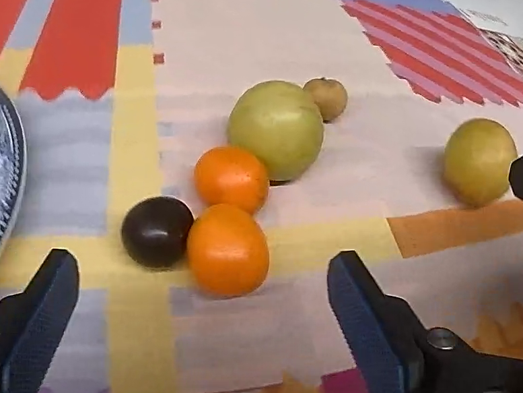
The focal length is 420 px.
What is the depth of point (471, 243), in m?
0.191
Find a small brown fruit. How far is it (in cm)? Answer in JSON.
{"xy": [328, 93], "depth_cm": 23.3}
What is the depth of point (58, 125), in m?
0.220
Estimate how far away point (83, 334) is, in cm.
14.3
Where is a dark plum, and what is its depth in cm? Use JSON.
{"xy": [157, 226], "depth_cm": 15.5}
